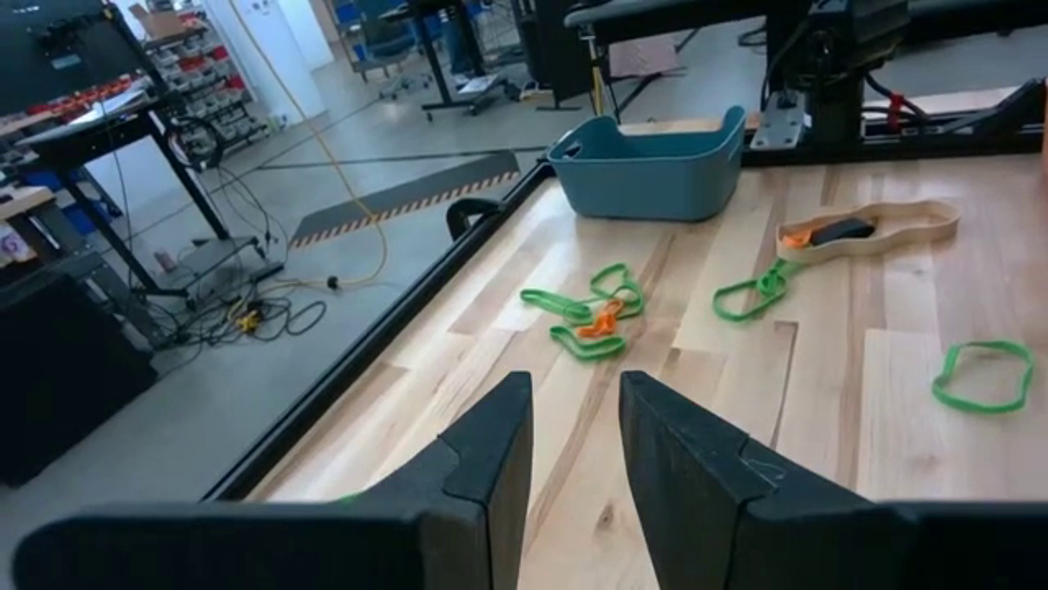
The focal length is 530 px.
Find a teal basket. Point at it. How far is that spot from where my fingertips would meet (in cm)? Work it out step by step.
Where the fingertips would meet: at (578, 392), depth: about 11.0 cm
Teal basket: at (660, 174), depth: about 53.4 cm
Forward = object depth - fingertip depth = 53.4 - 11.0 = 42.4 cm
Right of the fingertips: about 12.3 cm
Down from the fingertips: about -14.5 cm
Distance = sqrt(forward^2 + right^2 + down^2) = sqrt(42.4^2 + 12.3^2 + (-14.5)^2) = 46.5 cm
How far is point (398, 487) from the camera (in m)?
0.06
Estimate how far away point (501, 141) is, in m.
3.75
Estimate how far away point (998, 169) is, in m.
0.49
